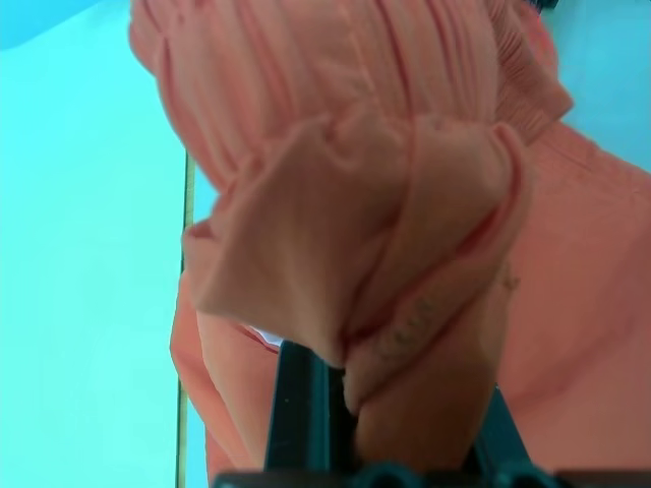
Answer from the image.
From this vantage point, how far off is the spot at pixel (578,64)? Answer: 283 millimetres
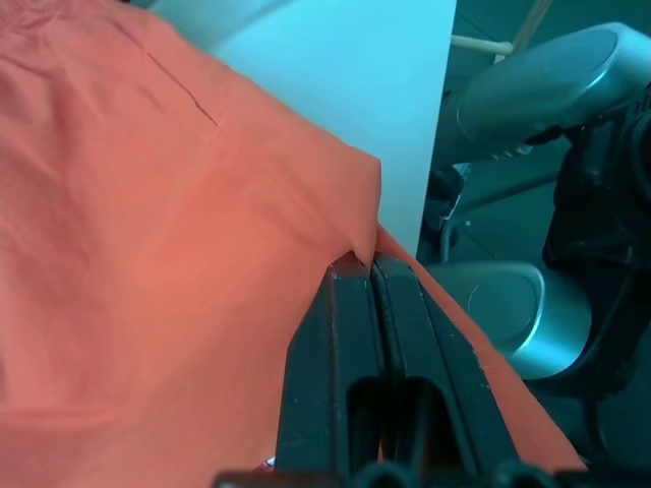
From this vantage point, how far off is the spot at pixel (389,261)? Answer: 84 millimetres
